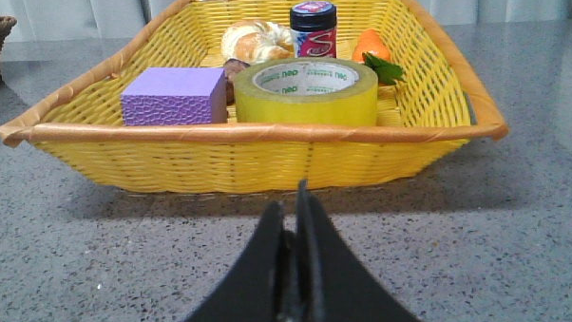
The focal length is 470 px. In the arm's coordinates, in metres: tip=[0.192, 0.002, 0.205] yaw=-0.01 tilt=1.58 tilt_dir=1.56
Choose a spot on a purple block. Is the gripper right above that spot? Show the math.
Purple block: at (174, 95)
Where the gripper would land: below the image
Error right in the image ≈ -0.080 m
Error up in the image ≈ 0.196 m
Image right, in the arm's axes = (cos(yaw), sin(yaw)) = (cos(-0.01), sin(-0.01)) = (1.000, -0.010)
Image up, in the arm's axes = (-sin(yaw), cos(yaw)) = (0.010, 1.000)
Move = error right × image right + error up × image up = -0.080 × (1.000, -0.010) + 0.196 × (0.010, 1.000) = (-0.078, 0.197) m
Goal = tip + move = (0.192, 0.002) + (-0.078, 0.197) = (0.114, 0.199) m
Distance to move = √((-0.078)² + 0.197²) = 0.212 m
Lined up (within 0.02 m)? 0.212 ≥ 0.02, so no
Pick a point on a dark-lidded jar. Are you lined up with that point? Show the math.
Dark-lidded jar: at (314, 30)
Where the gripper would land: below the image
Error right in the image ≈ 0.023 m
Error up in the image ≈ 0.357 m
Image right, in the arm's axes = (cos(yaw), sin(yaw)) = (cos(-0.01), sin(-0.01)) = (1.000, -0.010)
Image up, in the arm's axes = (-sin(yaw), cos(yaw)) = (0.010, 1.000)
Move = error right × image right + error up × image up = 0.023 × (1.000, -0.010) + 0.357 × (0.010, 1.000) = (0.027, 0.357) m
Goal = tip + move = (0.192, 0.002) + (0.027, 0.357) = (0.219, 0.359) m
Distance to move = √(0.027² + 0.357²) = 0.358 m
Lined up (within 0.02 m)? 0.358 ≥ 0.02, so no
